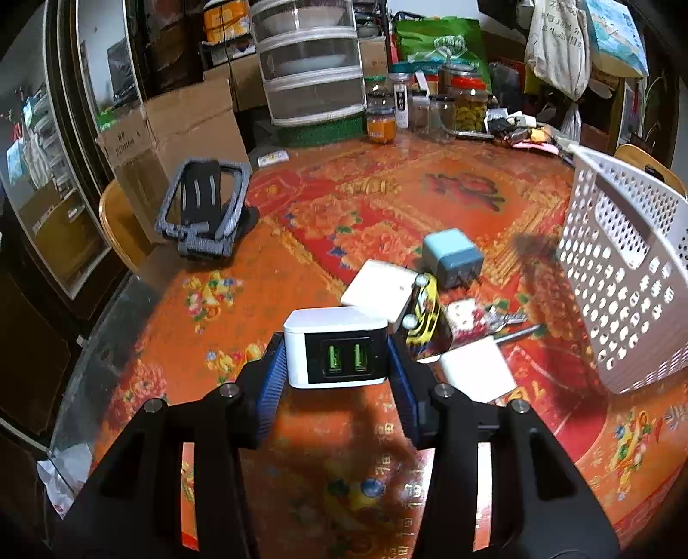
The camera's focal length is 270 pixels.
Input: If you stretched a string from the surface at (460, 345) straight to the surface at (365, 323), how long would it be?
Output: 9.9cm.
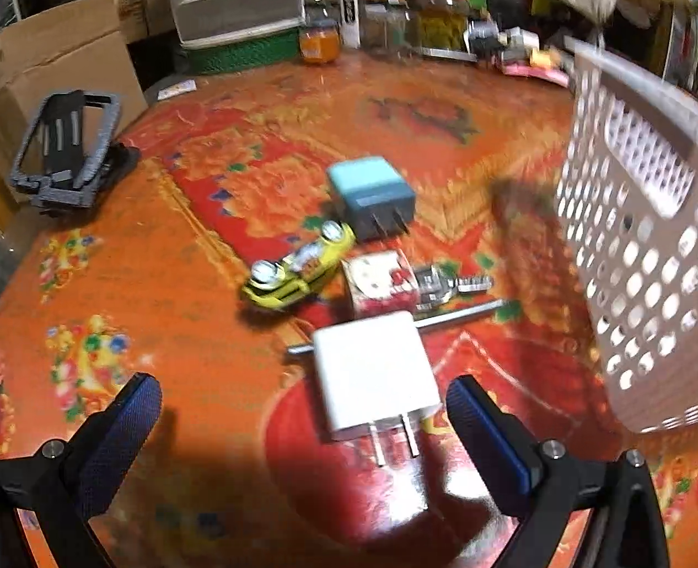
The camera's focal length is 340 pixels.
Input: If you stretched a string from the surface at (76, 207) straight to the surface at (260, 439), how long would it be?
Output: 24.6cm.
